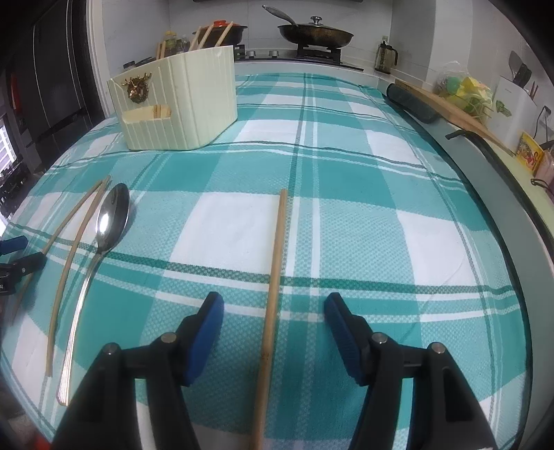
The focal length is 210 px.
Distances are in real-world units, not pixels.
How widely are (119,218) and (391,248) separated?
22.0 centimetres

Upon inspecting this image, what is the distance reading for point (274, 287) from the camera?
0.125m

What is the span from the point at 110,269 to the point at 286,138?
234mm

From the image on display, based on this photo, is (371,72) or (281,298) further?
(371,72)

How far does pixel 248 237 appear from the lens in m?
0.149

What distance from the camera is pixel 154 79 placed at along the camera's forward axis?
0.154 m

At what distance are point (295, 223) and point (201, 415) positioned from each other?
0.463 ft

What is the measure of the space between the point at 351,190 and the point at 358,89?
541mm

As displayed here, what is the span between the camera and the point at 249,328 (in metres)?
0.111

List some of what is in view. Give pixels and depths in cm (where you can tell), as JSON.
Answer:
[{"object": "lidded pan", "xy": [315, 33]}, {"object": "spoon", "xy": [107, 225], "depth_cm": 13.9}, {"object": "cutting board", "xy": [460, 114]}]

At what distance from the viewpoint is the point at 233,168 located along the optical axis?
202 millimetres

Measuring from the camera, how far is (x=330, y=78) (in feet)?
1.672

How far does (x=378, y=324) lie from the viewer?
0.109m

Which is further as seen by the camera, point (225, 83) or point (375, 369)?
point (225, 83)

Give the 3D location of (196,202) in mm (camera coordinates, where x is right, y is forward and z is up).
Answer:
(-66, 172, 32)

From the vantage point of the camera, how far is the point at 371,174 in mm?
200

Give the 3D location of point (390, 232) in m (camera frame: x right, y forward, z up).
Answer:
(0.094, 0.153, 0.006)

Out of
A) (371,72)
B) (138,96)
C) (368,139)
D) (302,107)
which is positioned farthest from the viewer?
(371,72)
